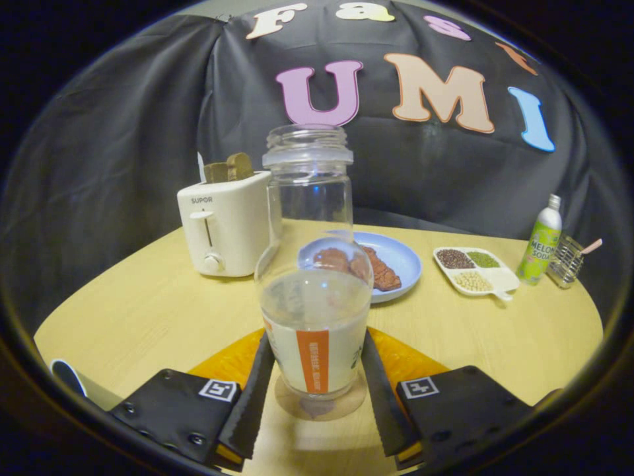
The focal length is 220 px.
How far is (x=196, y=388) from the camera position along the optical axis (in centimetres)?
5.6

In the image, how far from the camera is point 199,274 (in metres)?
0.36

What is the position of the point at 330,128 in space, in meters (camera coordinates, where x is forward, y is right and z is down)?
(0.083, 0.006, -0.055)

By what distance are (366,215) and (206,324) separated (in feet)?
2.10

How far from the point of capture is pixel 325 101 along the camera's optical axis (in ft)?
1.89

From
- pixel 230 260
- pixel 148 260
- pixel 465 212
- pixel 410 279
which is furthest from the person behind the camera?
pixel 465 212

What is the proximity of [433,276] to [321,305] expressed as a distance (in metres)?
0.30

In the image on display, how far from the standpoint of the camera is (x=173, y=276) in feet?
1.15

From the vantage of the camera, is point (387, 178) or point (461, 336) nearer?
point (461, 336)

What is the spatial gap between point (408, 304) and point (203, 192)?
0.35 meters

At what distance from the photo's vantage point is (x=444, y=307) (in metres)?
0.25

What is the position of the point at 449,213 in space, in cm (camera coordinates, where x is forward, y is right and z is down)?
(61.7, 43.7, -9.6)

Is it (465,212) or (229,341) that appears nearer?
(229,341)

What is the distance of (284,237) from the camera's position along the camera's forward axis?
94mm

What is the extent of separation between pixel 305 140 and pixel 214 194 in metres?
0.26

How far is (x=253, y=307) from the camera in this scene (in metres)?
0.28

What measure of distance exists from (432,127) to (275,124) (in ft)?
1.74

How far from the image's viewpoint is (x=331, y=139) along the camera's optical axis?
85 millimetres

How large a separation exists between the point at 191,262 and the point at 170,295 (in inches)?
4.52

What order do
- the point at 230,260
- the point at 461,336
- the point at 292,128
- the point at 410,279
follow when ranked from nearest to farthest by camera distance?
the point at 292,128 < the point at 461,336 < the point at 410,279 < the point at 230,260

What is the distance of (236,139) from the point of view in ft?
2.44

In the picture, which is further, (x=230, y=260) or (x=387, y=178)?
(x=387, y=178)

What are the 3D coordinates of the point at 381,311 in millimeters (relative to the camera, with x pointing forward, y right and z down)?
(258, 84, 110)
